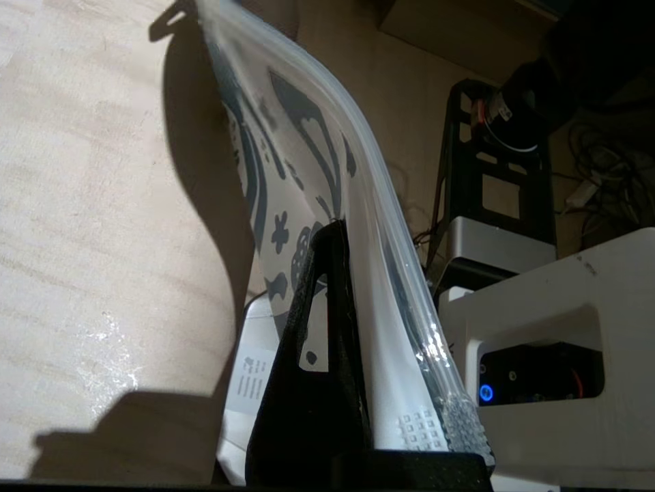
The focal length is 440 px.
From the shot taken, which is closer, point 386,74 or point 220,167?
point 220,167

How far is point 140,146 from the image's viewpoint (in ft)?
0.67

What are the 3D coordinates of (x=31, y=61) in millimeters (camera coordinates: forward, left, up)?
(199, 138, 86)

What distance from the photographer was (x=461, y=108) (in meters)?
0.60

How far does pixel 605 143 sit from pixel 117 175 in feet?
6.35

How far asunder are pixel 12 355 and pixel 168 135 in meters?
0.12

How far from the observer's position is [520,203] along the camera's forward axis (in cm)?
57.0

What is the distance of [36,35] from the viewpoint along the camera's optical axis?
20.4 cm

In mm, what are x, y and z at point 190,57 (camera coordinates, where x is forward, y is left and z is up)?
(233, 73, 101)

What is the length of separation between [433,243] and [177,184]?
0.39 metres

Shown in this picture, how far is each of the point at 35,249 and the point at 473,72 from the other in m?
1.65

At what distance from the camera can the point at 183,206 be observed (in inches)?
7.99

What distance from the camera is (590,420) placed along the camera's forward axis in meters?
0.28

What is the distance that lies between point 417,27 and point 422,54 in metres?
0.11

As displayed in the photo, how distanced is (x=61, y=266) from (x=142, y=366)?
53mm

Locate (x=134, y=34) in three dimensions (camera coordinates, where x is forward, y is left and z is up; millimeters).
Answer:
(225, 100, 110)

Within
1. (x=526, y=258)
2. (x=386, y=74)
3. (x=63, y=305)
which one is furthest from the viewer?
(x=386, y=74)

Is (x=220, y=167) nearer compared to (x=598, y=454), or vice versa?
(x=220, y=167)

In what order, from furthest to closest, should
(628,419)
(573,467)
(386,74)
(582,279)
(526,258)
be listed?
1. (386,74)
2. (526,258)
3. (582,279)
4. (573,467)
5. (628,419)

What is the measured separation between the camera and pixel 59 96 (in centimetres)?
19.8

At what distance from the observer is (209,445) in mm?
181

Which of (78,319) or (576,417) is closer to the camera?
(78,319)

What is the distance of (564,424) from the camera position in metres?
0.29
